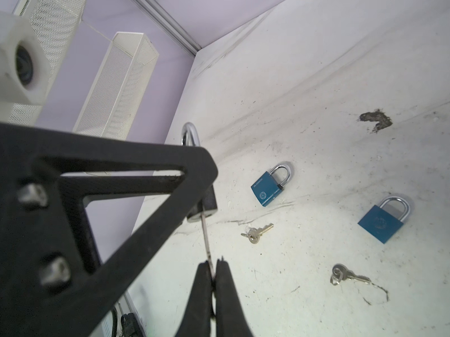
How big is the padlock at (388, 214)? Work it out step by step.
Real size ≈ 4.2 cm
Edge pixels: (370, 233), (403, 199)
Apparent size = √((403 − 370)² + (233 − 199)²) = 47 px
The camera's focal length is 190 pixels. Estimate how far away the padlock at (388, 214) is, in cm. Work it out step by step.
Distance = focal length × real size ÷ apparent size = 190 × 4.2 ÷ 47 = 17.0 cm
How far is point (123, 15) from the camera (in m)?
0.550
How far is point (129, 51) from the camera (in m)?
0.526
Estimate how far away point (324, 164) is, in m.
0.243
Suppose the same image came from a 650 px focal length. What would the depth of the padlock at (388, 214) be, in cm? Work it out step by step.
Distance = focal length × real size ÷ apparent size = 650 × 4.2 ÷ 47 = 58.1 cm
